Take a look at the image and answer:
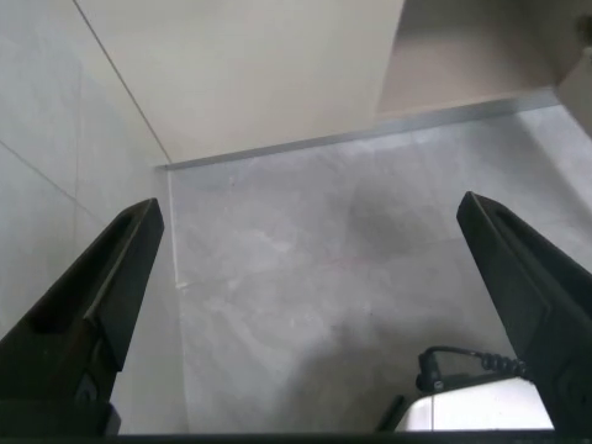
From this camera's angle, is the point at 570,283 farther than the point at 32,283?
No

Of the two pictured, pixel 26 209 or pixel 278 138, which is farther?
pixel 278 138

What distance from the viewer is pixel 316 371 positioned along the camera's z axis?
2.389ft

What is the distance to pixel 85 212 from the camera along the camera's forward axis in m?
0.45

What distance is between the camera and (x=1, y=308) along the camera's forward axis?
29.4 centimetres

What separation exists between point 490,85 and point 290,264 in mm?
528

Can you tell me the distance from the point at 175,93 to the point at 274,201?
0.33 m

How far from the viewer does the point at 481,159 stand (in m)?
0.91

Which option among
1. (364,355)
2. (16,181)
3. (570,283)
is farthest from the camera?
(364,355)

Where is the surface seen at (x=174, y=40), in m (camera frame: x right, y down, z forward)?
(-0.157, -0.234, 0.509)

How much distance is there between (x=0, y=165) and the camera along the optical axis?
0.32m

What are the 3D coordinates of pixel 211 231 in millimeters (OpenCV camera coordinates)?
(-173, 19, 812)

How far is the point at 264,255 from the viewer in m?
0.80

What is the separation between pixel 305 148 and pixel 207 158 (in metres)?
0.22

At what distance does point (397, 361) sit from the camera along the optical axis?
0.74 meters

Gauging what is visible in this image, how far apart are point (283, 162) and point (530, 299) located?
0.81 meters

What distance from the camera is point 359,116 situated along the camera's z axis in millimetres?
762

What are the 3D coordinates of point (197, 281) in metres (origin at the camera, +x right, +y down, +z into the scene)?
(-0.192, 0.116, 0.771)

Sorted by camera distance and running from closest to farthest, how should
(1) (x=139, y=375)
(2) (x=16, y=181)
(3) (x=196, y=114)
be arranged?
(2) (x=16, y=181) → (1) (x=139, y=375) → (3) (x=196, y=114)

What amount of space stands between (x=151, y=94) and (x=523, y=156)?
803 mm

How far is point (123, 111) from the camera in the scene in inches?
23.61

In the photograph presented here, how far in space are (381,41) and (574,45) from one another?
39.9 centimetres

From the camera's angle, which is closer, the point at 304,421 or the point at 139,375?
the point at 139,375
